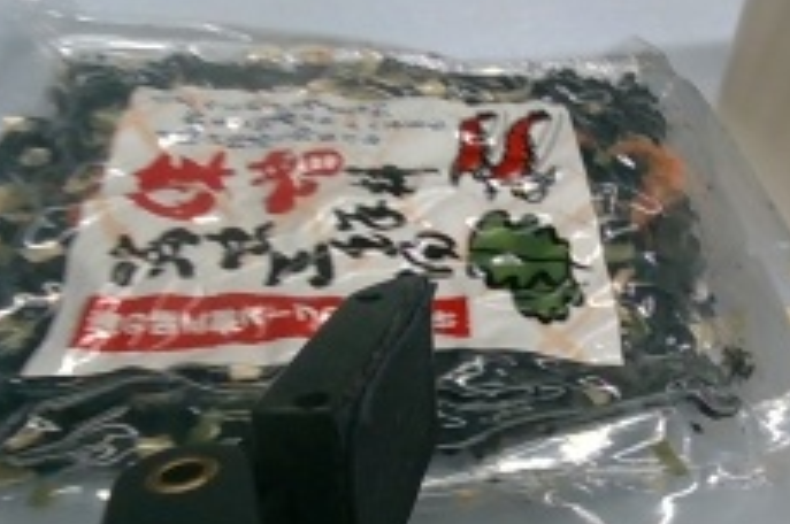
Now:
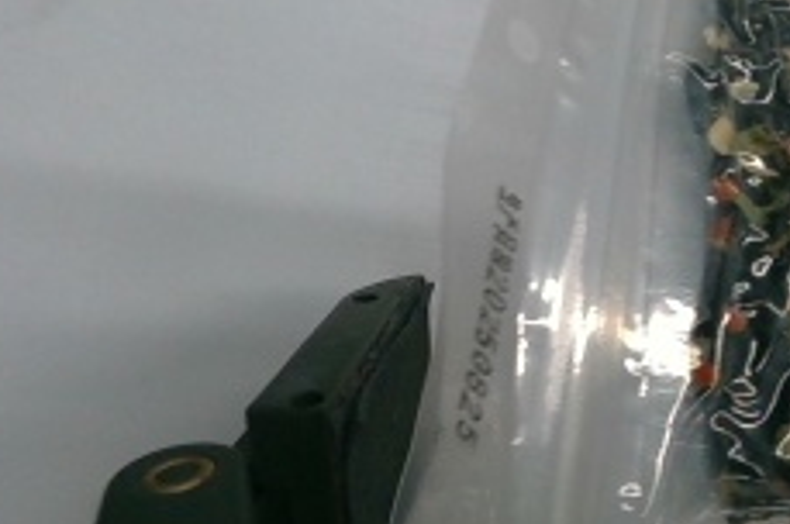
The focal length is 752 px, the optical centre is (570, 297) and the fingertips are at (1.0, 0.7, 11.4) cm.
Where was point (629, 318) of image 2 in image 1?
out of view
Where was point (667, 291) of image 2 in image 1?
out of view
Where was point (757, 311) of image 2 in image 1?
out of view
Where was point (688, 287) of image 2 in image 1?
out of view
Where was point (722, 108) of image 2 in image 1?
[8, 177]
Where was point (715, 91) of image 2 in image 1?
out of view
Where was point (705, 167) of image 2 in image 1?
out of view
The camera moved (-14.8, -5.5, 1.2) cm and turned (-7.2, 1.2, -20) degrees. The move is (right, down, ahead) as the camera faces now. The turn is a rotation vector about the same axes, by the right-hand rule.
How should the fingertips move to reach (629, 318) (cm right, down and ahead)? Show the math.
In image 1: out of view, so can't triangulate
Estimated depth ≈ 12.5 cm
Right of the camera = (x - centre x) × depth / focal length = (629 - 570) × 12.5 / 752 = 1.0 cm
Down from the camera = (y - centre y) × depth / focal length = (318 - 297) × 12.5 / 752 = 0.3 cm
From the fingertips = (right, down, depth) - fingertips = (1.0, 0.3, 12.5) - (1.0, 0.7, 11.4) = (0.0, -0.4, 1.1) cm
Between the fingers? maybe
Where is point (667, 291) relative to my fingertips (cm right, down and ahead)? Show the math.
In image 1: out of view, so can't triangulate
Estimated depth ≈ 12.9 cm
Right of the camera = (x - centre x) × depth / focal length = (667 - 570) × 12.9 / 752 = 1.7 cm
Down from the camera = (y - centre y) × depth / focal length = (291 - 297) × 12.9 / 752 = -0.1 cm
From the fingertips = (right, down, depth) - fingertips = (1.7, -0.1, 12.9) - (1.0, 0.7, 11.4) = (0.7, -0.8, 1.5) cm
Between the fingers? no
